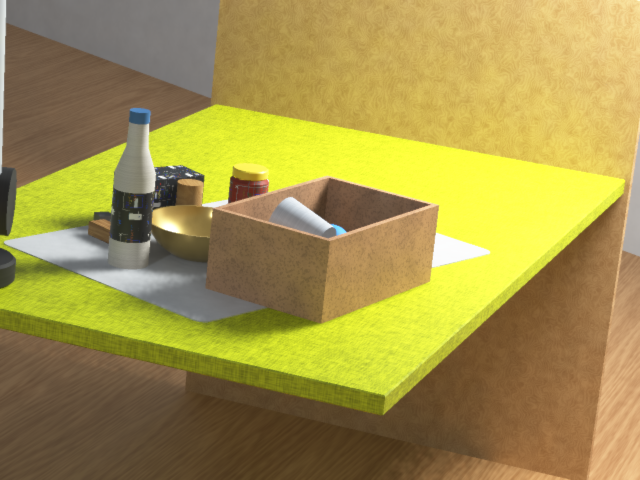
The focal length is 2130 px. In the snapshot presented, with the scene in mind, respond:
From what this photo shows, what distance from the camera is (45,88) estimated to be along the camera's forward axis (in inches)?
273.46

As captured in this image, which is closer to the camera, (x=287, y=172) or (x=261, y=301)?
(x=261, y=301)

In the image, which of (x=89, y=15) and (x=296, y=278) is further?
(x=89, y=15)

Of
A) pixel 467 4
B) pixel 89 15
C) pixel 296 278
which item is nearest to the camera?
pixel 296 278

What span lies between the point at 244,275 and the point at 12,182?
13.79 inches

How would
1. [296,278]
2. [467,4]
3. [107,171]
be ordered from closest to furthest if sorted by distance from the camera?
[296,278]
[107,171]
[467,4]

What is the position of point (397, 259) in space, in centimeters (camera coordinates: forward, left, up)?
(310.5, -11.3, -2.8)

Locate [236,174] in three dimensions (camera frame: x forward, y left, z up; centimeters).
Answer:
(335.7, 13.1, 10.3)

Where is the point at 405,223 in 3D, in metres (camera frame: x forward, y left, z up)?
(3.099, -0.124, 0.024)

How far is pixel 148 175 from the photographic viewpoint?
3.08 meters

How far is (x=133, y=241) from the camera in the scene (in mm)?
3102

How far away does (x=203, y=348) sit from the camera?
2.82 meters

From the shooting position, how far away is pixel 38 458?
13.024ft

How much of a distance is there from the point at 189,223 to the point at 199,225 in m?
0.02

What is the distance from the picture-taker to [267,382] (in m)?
2.77

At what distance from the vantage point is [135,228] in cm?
309.7

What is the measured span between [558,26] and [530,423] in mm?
777

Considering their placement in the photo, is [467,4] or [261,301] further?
[467,4]

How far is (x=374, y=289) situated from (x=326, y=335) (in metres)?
0.17

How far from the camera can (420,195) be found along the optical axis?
370.1cm

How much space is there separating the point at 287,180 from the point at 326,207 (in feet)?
1.44

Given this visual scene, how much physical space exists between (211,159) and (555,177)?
0.64 meters

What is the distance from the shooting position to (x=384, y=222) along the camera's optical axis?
3050mm
